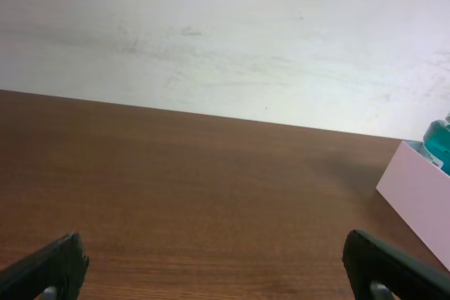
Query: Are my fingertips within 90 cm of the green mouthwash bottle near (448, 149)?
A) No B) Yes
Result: B
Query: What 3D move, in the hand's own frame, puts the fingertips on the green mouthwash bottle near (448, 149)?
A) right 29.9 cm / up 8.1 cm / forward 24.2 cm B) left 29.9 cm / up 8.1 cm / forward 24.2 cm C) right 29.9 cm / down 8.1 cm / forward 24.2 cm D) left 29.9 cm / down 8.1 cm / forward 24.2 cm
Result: C
